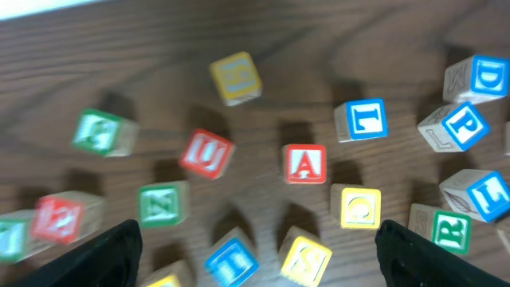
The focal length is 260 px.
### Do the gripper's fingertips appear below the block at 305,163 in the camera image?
yes

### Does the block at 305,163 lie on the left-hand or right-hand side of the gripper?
right

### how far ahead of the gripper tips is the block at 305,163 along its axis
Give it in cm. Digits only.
9.8

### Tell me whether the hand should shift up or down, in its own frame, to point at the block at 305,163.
down

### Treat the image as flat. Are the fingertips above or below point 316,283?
above

